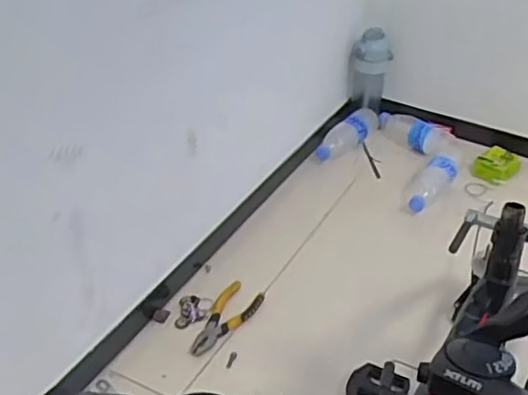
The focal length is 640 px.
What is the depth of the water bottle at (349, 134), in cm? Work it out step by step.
Edges: (317, 158), (376, 113)
Real span across the view ≈ 16.7 cm
Span in pixels = √((376 − 317)² + (158 − 113)²) = 74 px
Depth = focal length × real span / span in pixels = 640 × 16.7 / 74 = 144.4 cm
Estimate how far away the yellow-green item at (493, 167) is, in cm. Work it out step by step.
Edges: (477, 156), (514, 175)
Real span across the view ≈ 9.5 cm
Span in pixels = √((514 − 477)² + (175 − 156)²) = 42 px
Depth = focal length × real span / span in pixels = 640 × 9.5 / 42 = 144.8 cm
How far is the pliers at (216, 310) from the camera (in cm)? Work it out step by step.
Edges: (196, 356), (261, 292)
Real span across the view ≈ 14.5 cm
Span in pixels = √((261 − 196)² + (356 − 292)²) = 91 px
Depth = focal length × real span / span in pixels = 640 × 14.5 / 91 = 102.0 cm
